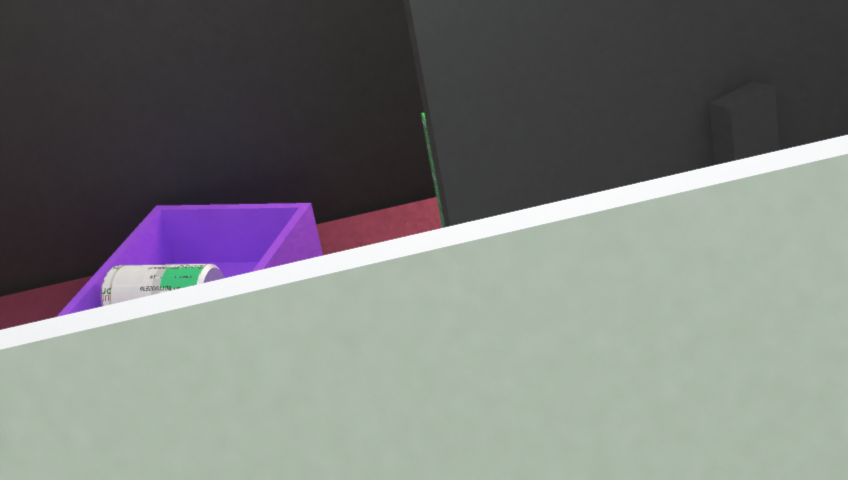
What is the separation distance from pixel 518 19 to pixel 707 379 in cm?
44.1

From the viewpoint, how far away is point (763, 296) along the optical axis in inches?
32.03

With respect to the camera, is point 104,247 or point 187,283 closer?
point 187,283

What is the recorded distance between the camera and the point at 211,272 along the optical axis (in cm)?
164.3

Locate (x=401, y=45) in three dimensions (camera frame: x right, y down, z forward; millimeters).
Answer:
(-27, -229, 1823)

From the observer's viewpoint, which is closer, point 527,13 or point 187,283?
point 527,13

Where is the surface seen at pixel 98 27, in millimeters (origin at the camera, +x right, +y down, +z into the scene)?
(-369, -241, 1753)

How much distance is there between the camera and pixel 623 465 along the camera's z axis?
0.85m

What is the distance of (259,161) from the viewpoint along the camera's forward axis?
185.8cm

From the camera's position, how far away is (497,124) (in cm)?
120.8

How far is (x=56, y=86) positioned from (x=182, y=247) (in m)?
0.24

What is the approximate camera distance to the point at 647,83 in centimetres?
129.1

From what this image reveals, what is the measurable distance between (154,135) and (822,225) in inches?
45.38

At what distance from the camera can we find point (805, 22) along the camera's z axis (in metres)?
1.38

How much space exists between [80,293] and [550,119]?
662mm

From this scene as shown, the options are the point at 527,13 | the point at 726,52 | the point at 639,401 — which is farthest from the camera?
the point at 726,52

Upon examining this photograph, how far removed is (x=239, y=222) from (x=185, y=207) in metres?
0.07

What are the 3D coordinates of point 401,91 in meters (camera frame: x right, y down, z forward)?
(-0.027, -0.177, 1.849)

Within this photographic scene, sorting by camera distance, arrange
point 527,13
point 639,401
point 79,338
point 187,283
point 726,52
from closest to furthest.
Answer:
point 79,338 < point 639,401 < point 527,13 < point 726,52 < point 187,283

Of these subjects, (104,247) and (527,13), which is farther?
(104,247)

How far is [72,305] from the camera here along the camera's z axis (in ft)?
5.42

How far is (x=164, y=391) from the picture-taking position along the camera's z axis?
2.555 ft

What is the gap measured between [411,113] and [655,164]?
586 millimetres
